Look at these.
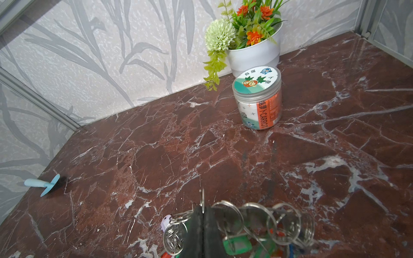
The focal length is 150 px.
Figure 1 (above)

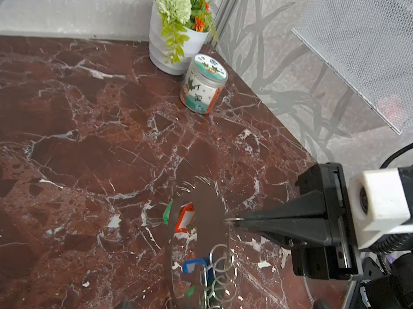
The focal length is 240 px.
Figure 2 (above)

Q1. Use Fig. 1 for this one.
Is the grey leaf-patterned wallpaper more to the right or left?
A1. left

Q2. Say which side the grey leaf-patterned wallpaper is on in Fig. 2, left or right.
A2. right

